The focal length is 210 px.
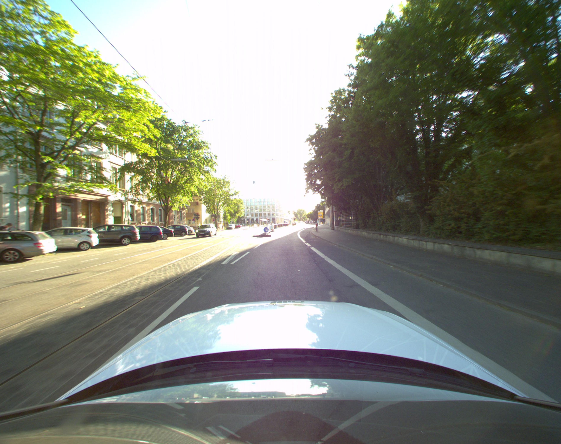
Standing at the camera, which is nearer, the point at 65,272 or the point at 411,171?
the point at 65,272

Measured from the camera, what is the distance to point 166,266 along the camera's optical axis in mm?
7701

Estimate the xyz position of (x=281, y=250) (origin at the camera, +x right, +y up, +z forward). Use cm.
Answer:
(-15, -163, 1172)

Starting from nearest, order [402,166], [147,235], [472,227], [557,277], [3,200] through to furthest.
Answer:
[557,277] → [472,227] → [402,166] → [3,200] → [147,235]

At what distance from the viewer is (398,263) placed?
733 cm

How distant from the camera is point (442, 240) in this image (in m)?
8.60

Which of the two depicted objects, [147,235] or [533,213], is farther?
[147,235]

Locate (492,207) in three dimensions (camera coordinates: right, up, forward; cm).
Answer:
(677, 44, 683)

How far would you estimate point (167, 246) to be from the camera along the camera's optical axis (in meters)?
15.9

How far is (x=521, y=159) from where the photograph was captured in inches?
233

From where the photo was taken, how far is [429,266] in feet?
21.7

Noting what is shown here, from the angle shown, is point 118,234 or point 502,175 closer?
point 502,175

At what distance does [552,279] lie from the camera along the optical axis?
15.6 ft

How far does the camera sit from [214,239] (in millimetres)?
21326

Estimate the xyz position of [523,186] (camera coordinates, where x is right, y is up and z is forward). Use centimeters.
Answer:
(694, 98, 611)

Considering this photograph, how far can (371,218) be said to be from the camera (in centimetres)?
1943

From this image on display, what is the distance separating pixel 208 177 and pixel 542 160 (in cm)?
3014

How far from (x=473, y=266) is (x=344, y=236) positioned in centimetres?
1340

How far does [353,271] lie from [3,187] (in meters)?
22.3

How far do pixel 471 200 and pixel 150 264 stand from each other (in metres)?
12.4

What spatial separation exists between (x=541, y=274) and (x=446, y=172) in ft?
24.6

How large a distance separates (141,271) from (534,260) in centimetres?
1131

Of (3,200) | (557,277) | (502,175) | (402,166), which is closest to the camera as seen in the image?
(557,277)
